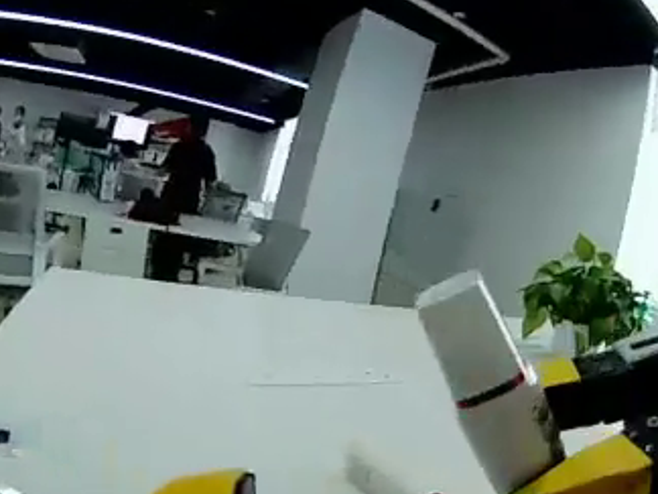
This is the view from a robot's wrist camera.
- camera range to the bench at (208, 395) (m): 0.6
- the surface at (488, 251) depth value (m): 3.1
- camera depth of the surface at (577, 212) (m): 2.5
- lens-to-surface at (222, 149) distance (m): 5.7
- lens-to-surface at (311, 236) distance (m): 3.1
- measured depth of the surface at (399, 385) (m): 0.7
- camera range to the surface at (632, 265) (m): 2.1
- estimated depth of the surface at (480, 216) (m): 3.2
